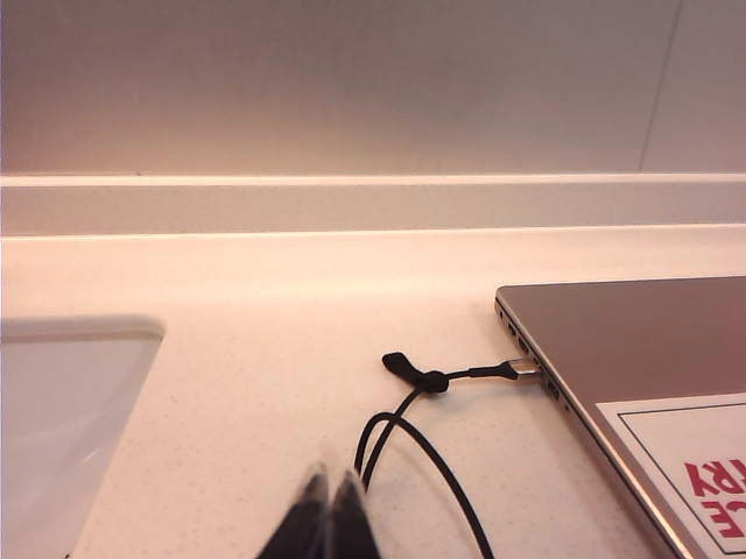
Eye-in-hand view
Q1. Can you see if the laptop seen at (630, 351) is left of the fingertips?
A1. Nope

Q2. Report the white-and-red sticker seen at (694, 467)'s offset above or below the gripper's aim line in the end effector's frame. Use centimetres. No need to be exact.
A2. Move 10 cm down.

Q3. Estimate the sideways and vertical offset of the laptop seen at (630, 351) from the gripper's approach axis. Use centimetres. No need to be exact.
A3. Move 15 cm right and 11 cm down.

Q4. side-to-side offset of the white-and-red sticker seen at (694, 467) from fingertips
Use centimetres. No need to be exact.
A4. It comes to 14 cm right.

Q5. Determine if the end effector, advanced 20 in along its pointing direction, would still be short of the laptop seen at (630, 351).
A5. Nope

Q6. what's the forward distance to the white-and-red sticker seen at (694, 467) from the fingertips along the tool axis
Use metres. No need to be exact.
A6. Something like 0.10 m.

